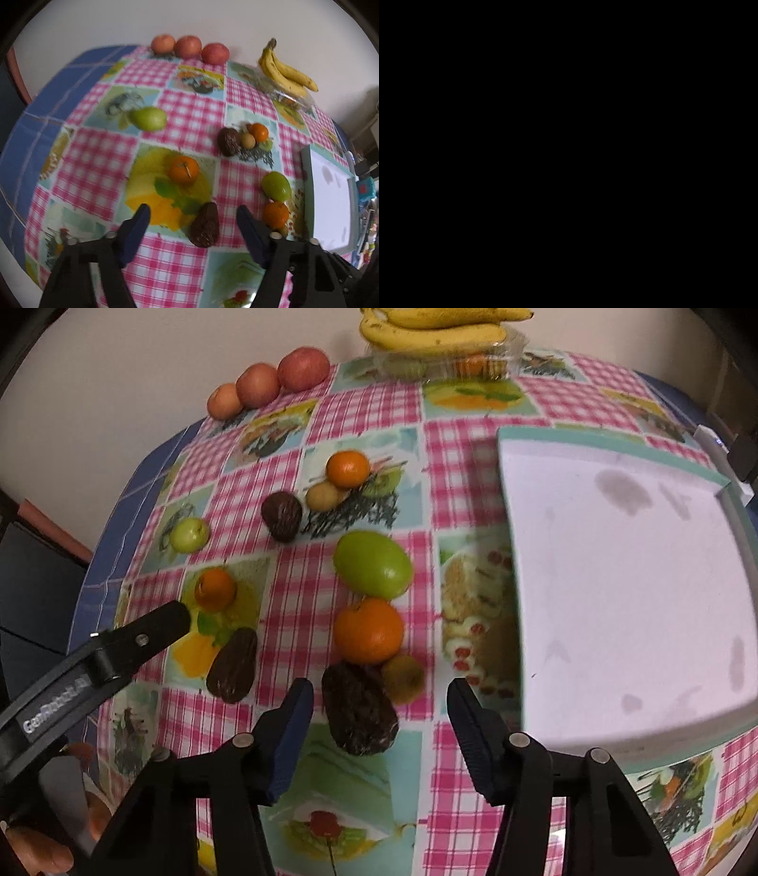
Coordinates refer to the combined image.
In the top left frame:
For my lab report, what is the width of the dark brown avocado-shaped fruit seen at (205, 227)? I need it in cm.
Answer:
roughly 3.1 cm
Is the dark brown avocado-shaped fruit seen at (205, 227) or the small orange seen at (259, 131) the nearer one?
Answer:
the dark brown avocado-shaped fruit
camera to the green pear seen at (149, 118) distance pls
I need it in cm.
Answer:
roughly 17.8 cm
